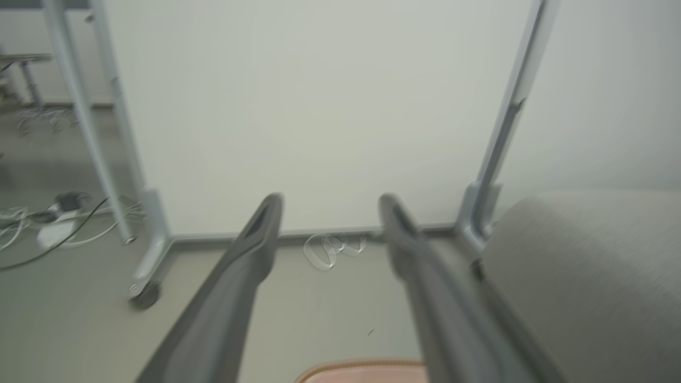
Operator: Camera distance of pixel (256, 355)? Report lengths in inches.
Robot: 21.3
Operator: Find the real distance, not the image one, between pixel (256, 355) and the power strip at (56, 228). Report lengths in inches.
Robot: 33.1
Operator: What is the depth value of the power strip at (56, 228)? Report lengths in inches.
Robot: 32.1
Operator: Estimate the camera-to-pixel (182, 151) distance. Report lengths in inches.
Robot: 25.3
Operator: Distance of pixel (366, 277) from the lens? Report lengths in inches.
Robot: 29.9
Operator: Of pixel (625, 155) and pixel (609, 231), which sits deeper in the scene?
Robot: pixel (625, 155)
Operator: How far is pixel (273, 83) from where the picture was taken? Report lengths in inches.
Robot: 23.8
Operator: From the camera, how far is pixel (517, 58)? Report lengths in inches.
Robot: 26.0
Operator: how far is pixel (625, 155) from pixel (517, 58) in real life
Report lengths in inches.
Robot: 23.7
